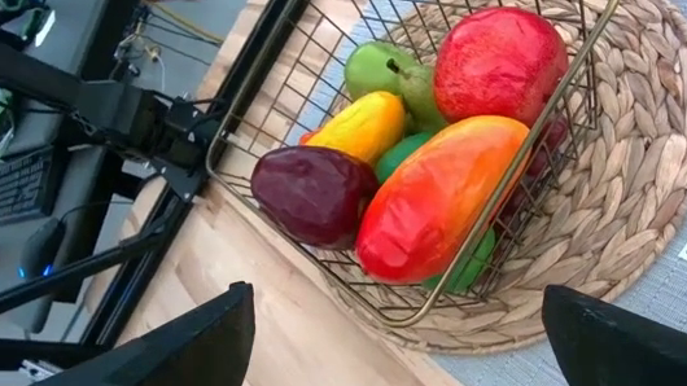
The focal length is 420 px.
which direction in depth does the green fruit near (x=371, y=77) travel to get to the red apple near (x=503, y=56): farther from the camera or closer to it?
closer
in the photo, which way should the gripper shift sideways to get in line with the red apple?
right
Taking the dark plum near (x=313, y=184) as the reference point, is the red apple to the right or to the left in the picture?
right
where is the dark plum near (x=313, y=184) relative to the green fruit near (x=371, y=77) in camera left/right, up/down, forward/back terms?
left: 3.8 centimetres, down: 10.5 centimetres, back: 10.0 centimetres
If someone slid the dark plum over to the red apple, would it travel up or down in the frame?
up
